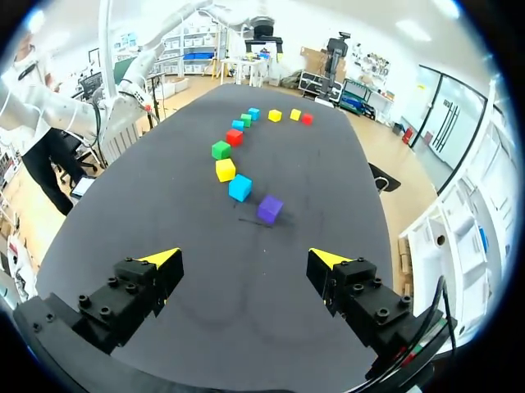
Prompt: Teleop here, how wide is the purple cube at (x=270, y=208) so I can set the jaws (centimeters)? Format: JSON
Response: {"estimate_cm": 3.3}

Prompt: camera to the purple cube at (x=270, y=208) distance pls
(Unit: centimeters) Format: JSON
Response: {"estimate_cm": 26.9}

